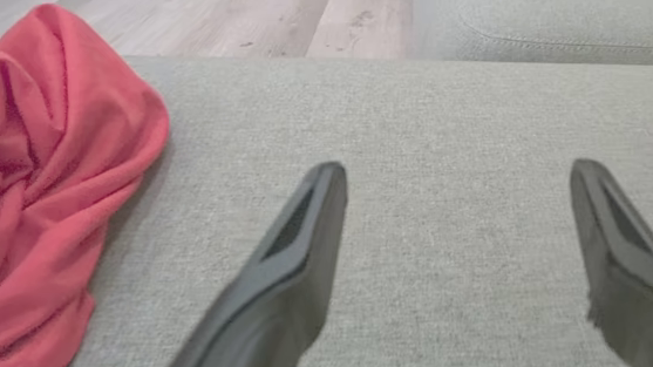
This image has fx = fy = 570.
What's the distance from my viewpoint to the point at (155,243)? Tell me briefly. 260mm, roughly.
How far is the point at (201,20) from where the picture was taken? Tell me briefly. About 1607mm.
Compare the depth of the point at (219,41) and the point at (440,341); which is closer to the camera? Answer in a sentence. The nearer one is the point at (440,341).
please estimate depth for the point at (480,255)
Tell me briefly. Around 236mm.
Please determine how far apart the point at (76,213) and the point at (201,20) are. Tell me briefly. Roughly 1459mm in a straight line.
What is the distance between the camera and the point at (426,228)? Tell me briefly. About 252mm from the camera.
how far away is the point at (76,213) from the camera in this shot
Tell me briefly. Close to 238mm.
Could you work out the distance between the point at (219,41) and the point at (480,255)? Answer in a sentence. I get 1337mm.
